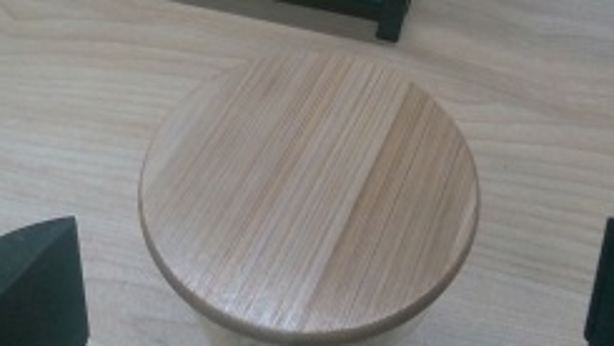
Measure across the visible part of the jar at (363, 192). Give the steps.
Physical size ≈ 6.4 cm
Opposite edges: (187, 300), (459, 134)
Apparent size = √((459 - 187)² + (300 - 134)²) = 319 px
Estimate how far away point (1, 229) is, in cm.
20.1
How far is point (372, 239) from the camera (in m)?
0.101
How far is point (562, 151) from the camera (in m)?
0.215
